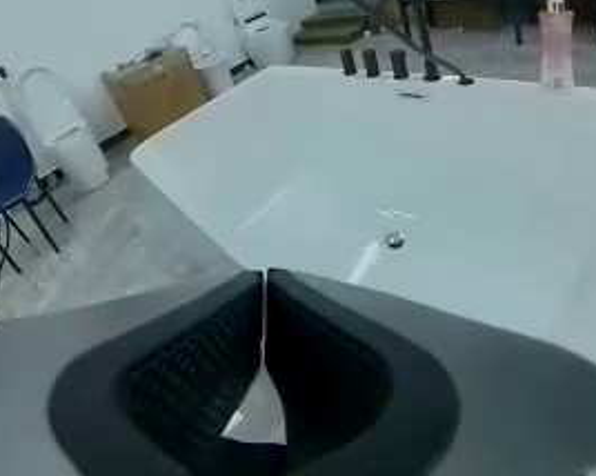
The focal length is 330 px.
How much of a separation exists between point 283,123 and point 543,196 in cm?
98.8

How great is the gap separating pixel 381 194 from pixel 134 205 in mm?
1549

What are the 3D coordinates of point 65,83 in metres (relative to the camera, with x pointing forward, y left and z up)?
(2.347, 2.082, 1.228)

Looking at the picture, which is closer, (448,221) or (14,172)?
(448,221)

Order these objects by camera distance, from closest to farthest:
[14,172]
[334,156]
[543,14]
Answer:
[543,14] → [334,156] → [14,172]

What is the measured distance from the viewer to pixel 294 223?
1.342m

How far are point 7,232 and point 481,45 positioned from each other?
12.525 ft

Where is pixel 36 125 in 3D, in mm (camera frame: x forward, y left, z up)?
(2107, 2066, 735)

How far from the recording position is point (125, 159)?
254.5 cm

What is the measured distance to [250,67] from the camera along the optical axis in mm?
3368

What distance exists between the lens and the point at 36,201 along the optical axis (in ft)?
7.768

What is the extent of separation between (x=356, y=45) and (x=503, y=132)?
105.03 inches

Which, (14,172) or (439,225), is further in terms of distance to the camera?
(14,172)

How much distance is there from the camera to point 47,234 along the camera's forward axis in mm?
1770

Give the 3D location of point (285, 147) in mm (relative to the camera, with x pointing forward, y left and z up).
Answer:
(1418, 51, 382)

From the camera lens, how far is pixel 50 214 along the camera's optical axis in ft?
7.294

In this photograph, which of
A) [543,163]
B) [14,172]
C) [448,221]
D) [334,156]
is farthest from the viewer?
[14,172]

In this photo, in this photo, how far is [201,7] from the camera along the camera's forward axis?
8.979 feet

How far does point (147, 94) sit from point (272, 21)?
1692 mm

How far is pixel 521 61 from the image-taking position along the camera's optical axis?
178.0cm

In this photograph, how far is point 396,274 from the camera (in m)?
1.069

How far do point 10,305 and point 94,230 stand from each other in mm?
668

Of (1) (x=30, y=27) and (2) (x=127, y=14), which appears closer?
(1) (x=30, y=27)
